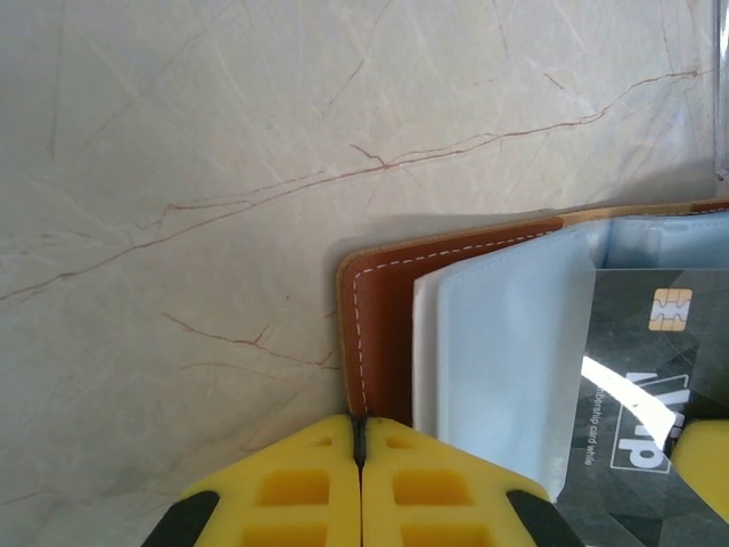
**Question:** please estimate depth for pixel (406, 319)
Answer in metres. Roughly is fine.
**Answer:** 0.09

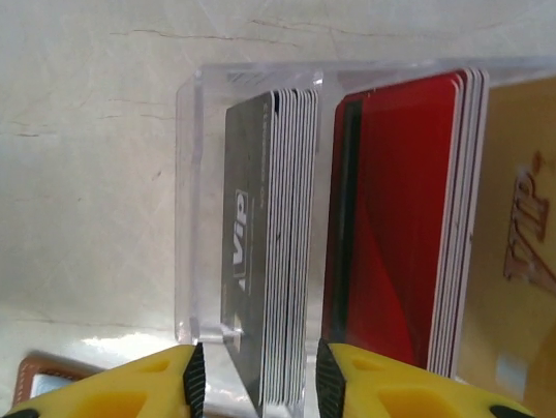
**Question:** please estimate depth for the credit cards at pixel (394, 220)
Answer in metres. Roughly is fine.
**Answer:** 0.11

